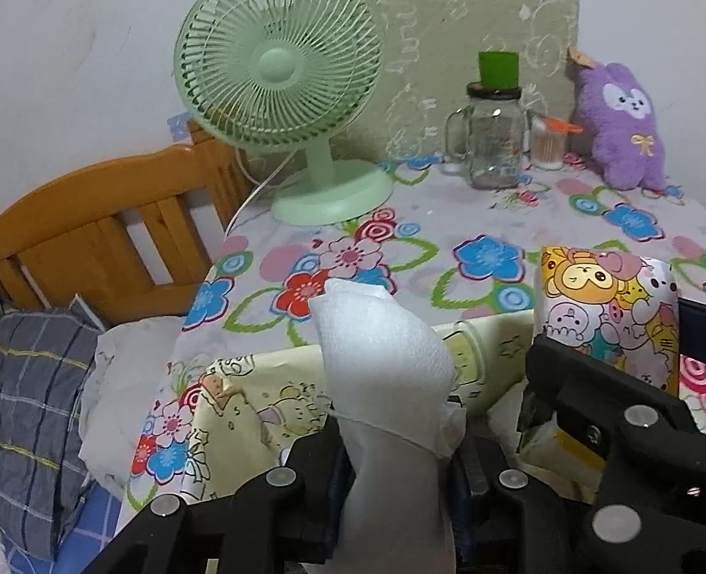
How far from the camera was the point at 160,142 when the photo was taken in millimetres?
577

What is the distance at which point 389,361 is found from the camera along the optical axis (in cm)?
8.4

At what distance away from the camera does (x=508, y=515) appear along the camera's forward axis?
0.207ft

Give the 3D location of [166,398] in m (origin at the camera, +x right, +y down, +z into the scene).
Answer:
(-0.167, 0.096, 0.303)

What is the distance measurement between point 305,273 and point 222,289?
95 mm

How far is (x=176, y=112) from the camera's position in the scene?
546mm

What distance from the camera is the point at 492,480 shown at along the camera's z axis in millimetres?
72

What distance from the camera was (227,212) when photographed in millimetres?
627

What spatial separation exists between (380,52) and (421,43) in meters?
0.205

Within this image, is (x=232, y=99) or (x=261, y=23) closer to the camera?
(x=261, y=23)

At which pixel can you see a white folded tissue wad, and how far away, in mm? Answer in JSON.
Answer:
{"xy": [388, 393], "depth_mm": 81}

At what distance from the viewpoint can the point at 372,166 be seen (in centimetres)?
54.4

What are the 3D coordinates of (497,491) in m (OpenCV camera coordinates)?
(0.029, 0.042, 0.068)

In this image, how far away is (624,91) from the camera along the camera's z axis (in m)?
0.421

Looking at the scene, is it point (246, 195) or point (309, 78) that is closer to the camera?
point (309, 78)

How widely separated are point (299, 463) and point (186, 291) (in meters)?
0.745

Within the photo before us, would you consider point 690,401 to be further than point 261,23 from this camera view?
No

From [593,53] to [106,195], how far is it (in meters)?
0.887
